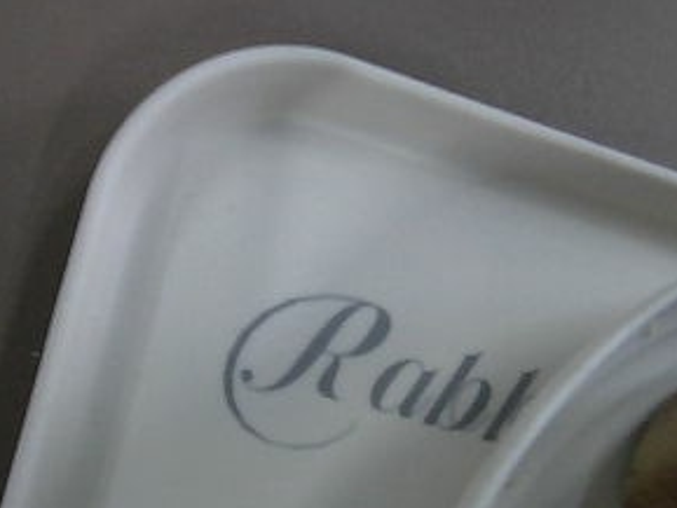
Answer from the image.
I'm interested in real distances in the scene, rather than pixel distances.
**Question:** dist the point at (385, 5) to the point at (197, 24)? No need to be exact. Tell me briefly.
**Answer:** Estimated: 35 millimeters.

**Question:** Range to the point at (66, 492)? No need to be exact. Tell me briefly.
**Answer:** Estimated at 174 millimeters.

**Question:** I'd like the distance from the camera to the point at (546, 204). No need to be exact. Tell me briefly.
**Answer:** 211 millimeters.

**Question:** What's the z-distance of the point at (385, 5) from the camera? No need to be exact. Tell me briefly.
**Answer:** It's about 203 millimeters away.

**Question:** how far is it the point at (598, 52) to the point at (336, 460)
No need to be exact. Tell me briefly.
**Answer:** They're about 94 millimeters apart.

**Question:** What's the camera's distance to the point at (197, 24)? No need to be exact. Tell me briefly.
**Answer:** Approximately 191 millimeters.

